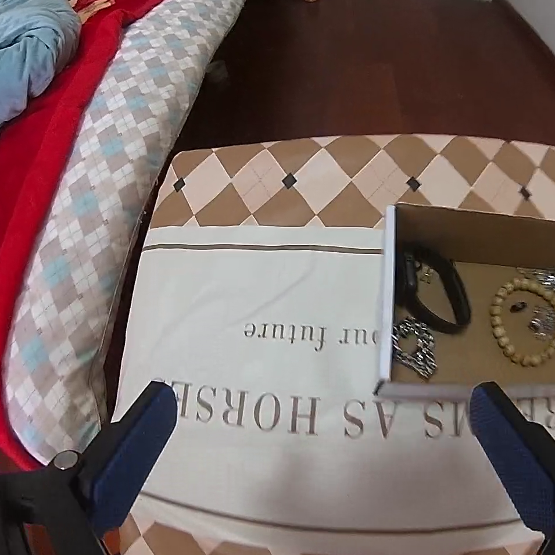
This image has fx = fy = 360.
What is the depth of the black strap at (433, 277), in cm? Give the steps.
Real size ~ 6.3 cm
Edges: (433, 250), (433, 329)
Size in pixels = 329 - 250 = 79 px
Distance from the camera = focal length * real size / size in pixels = 360 * 6.3 / 79 = 28.7 cm
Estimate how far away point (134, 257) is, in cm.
40.3
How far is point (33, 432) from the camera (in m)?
0.244
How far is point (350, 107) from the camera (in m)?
1.021
